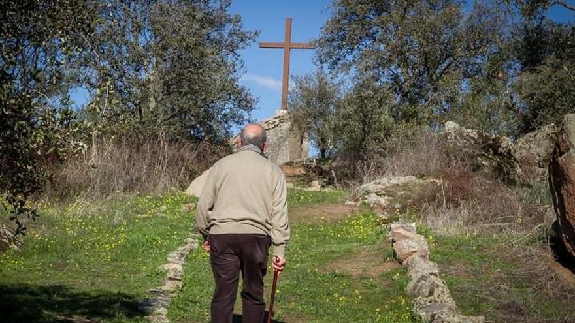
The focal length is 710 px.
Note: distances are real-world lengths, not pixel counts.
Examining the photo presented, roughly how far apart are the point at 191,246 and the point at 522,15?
50.4 feet

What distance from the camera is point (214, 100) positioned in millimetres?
24609

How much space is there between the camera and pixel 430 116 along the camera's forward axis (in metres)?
27.0

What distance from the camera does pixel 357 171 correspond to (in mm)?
28109

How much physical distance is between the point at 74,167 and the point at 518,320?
46.7ft

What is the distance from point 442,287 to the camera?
945cm

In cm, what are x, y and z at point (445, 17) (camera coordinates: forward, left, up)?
(2717, -607, 556)

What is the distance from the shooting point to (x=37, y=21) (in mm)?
6508

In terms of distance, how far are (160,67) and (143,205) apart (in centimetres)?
706

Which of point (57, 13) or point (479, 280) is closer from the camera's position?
point (57, 13)

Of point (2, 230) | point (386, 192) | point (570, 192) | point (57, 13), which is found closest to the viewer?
point (57, 13)

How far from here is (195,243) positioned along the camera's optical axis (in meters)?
13.5

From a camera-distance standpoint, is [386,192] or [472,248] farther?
[386,192]

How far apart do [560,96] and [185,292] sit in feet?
60.2

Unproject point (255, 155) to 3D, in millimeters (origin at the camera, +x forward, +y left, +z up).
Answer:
(6688, 300, 56)

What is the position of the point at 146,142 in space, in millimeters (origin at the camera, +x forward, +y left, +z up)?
(22734, 4554, 610)

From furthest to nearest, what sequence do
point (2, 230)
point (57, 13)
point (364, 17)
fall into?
point (364, 17) > point (2, 230) > point (57, 13)

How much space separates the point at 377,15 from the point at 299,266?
18.7m

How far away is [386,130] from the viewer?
87.9 feet

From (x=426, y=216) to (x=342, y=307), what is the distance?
7.03m

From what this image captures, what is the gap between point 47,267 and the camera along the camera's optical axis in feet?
36.3

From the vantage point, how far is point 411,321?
889cm
